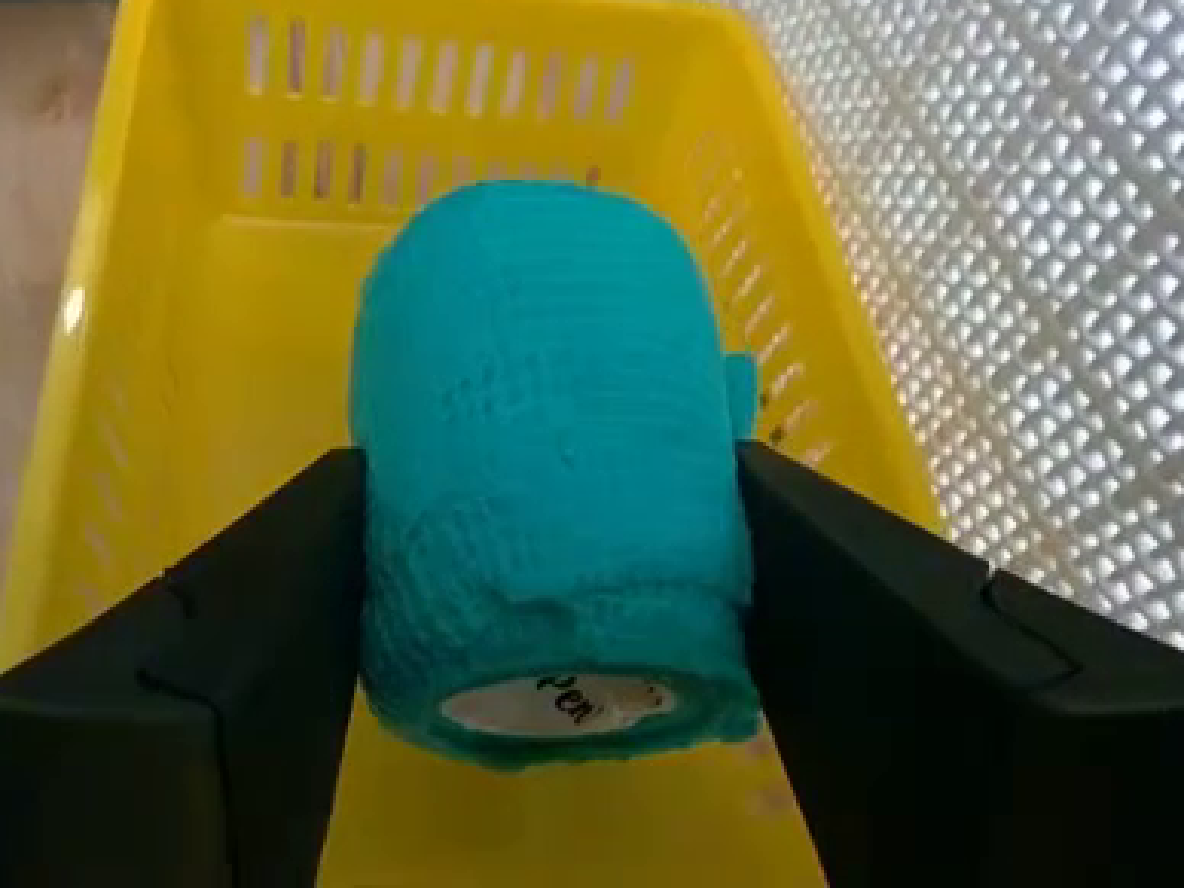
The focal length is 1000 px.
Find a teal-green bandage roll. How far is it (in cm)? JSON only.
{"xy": [553, 450], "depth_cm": 9.2}
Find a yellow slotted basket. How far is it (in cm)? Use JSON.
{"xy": [416, 96], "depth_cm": 19.2}
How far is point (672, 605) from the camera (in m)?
0.087
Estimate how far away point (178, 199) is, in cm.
18.0
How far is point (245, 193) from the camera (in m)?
0.203
